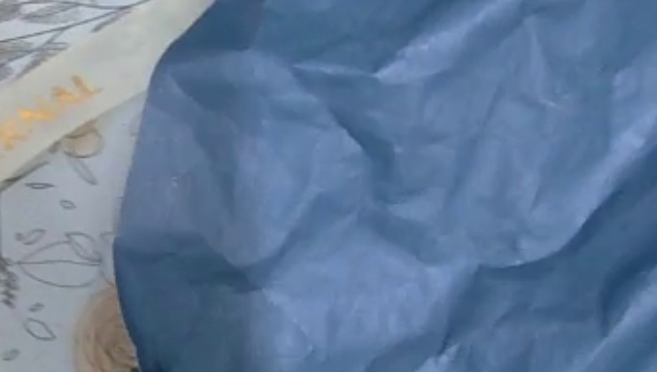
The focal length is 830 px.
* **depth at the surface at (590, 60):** 247 mm
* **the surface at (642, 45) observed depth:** 250 mm
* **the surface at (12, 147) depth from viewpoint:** 247 mm
